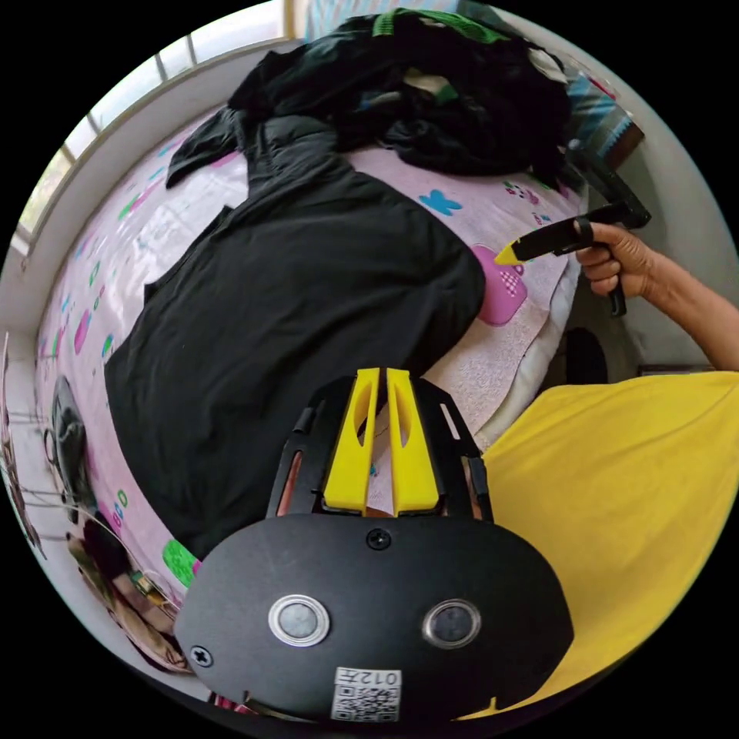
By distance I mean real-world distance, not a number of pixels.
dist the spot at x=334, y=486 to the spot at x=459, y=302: 29 cm.
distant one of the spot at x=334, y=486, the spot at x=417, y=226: The spot at x=417, y=226.
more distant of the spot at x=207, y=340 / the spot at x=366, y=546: The spot at x=207, y=340.
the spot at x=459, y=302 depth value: 28 cm.
